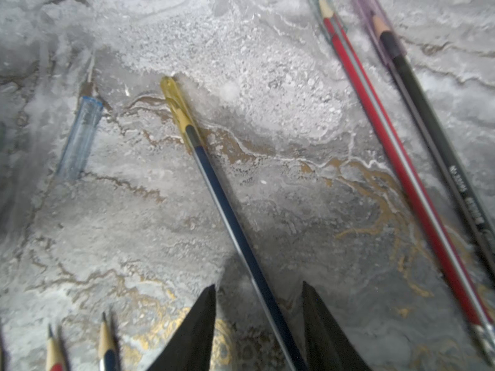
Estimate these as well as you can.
* **the red pencil at pixel column 475, row 311 sideways correction (centimeters):** 9 right
* **camera-to-red pencil at pixel column 475, row 311 distance (centimeters):** 9
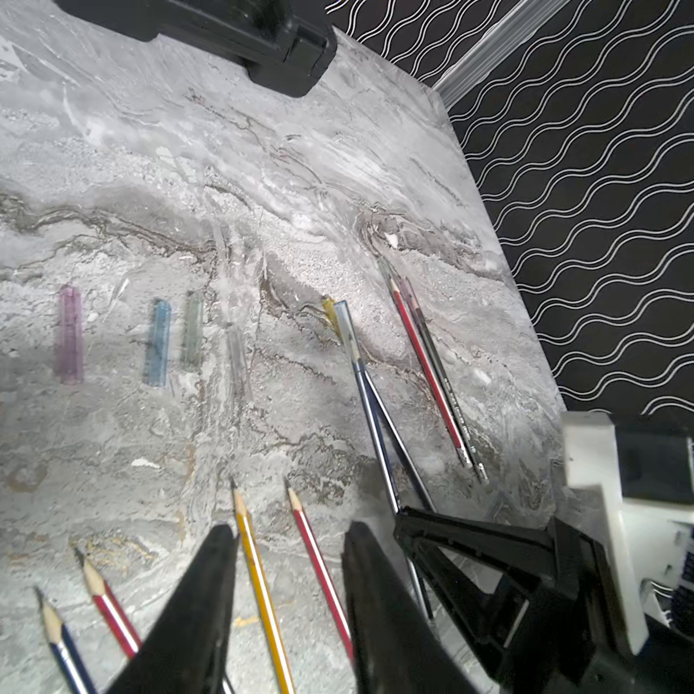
* **camera-to-black case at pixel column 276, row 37 distance (centimeters):** 33
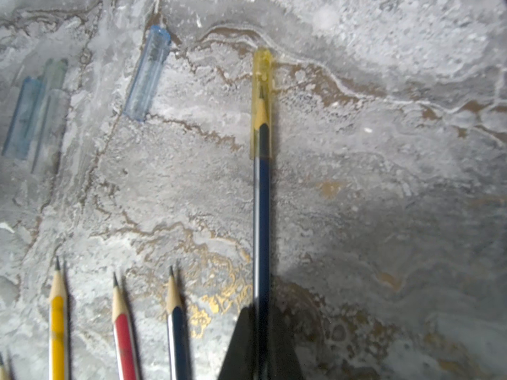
* **camera-to-red pencil at pixel column 128, row 372 distance (centimeters):** 11
